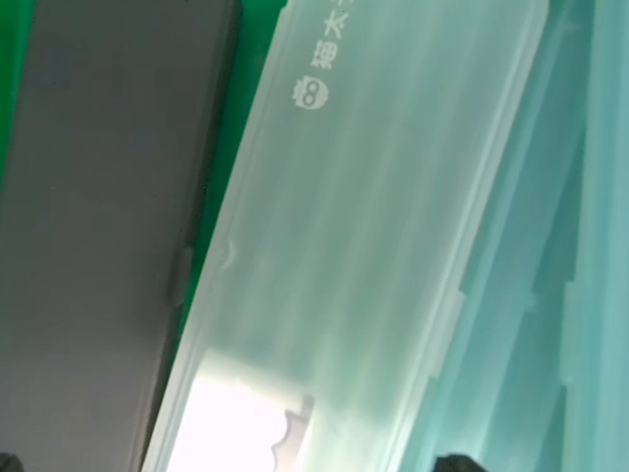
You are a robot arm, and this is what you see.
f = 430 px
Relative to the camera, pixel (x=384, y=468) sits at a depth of 14 centimeters.
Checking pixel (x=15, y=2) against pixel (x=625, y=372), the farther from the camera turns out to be pixel (x=15, y=2).
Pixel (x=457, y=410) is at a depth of 14 centimeters.
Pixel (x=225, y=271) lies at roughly 14 centimeters from the camera.
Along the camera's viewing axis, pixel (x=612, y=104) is 13 centimeters out.
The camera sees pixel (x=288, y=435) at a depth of 13 centimeters.
